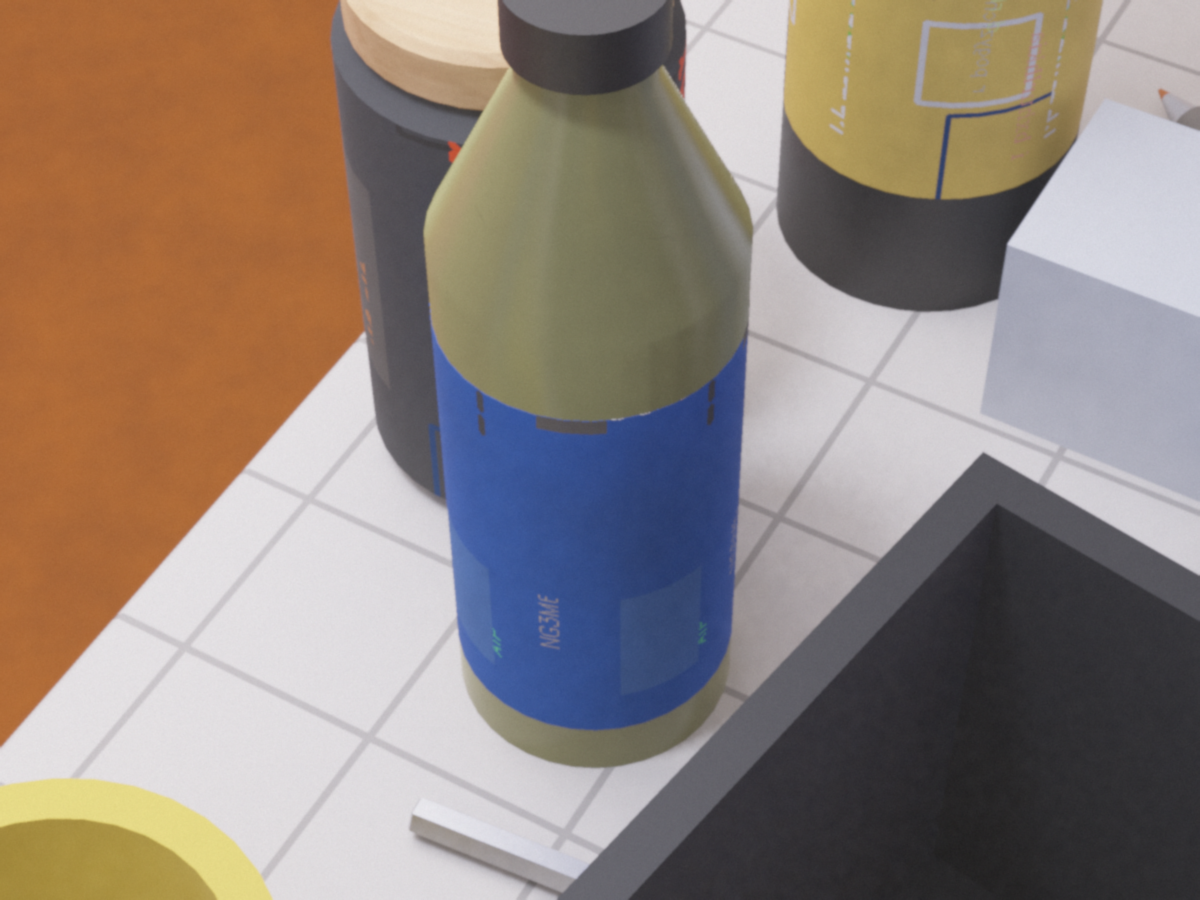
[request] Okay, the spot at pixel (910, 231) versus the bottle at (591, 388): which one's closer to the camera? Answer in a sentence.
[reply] In this photo, of the spot at pixel (910, 231) and the bottle at (591, 388), the one closer to the camera is the bottle at (591, 388).
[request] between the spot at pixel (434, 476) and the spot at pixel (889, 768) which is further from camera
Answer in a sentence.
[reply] In terms of distance to the camera, between the spot at pixel (434, 476) and the spot at pixel (889, 768) the larger belongs to the spot at pixel (434, 476).
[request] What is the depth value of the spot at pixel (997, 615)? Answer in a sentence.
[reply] The range from the camera to the spot at pixel (997, 615) is 0.448 metres.
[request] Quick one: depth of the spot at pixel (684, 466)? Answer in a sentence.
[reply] Looking through the camera, the spot at pixel (684, 466) is about 0.468 metres away.
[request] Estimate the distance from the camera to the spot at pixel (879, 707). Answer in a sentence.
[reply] Along the camera's viewing axis, the spot at pixel (879, 707) is 0.433 metres out.
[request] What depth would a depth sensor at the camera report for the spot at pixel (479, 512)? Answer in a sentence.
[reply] The spot at pixel (479, 512) sits 0.484 metres from the camera.
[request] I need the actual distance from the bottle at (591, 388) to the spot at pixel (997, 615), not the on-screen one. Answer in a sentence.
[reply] The direct distance between the bottle at (591, 388) and the spot at pixel (997, 615) works out to 0.086 metres.
